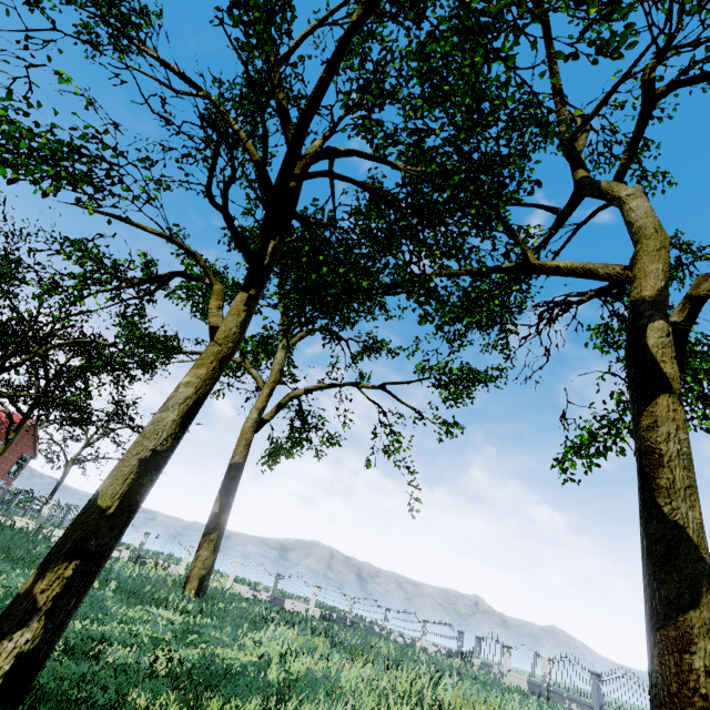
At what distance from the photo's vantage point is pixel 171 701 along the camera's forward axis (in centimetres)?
559

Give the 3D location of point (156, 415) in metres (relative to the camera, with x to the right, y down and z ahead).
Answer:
(-3.68, 1.12, 6.60)

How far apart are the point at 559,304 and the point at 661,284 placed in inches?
151

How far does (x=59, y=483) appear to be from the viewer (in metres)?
40.5

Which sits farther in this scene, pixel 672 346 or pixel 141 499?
pixel 672 346

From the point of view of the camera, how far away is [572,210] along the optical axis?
1405cm

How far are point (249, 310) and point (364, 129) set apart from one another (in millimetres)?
6742

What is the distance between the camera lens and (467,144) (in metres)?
10.5

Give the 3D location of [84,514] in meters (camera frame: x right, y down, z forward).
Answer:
(-4.11, 2.42, 5.40)

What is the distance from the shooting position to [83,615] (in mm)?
9273

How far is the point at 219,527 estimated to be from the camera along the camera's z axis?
62.0 feet

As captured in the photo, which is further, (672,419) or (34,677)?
(672,419)

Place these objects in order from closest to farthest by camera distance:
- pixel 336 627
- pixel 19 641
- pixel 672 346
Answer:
pixel 19 641
pixel 672 346
pixel 336 627

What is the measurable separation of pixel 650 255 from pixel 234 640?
16420mm

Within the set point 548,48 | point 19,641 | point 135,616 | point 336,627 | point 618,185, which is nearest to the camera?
point 19,641

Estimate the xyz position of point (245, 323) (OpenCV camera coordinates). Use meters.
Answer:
(-2.62, -0.76, 8.50)

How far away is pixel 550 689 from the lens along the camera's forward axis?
2003 cm

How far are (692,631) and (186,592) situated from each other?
760 inches

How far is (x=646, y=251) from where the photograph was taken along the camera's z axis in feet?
25.9

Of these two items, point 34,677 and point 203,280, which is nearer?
point 34,677

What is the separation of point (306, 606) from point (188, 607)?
564 inches

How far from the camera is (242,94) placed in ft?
41.3

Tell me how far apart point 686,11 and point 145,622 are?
23227mm
